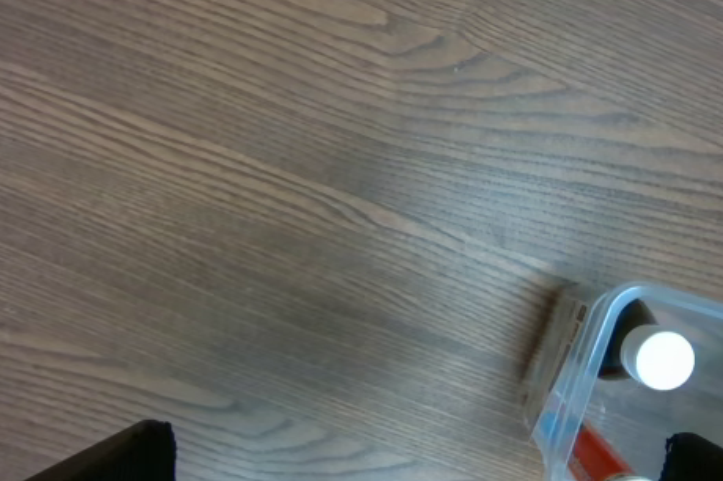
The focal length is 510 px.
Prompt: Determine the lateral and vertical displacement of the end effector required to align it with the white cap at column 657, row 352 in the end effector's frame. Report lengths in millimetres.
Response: Right: 118 mm, down: 73 mm

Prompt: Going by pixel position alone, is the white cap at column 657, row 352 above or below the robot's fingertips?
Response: Above

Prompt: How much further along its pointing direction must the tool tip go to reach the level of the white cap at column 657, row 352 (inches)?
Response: 5.3 in

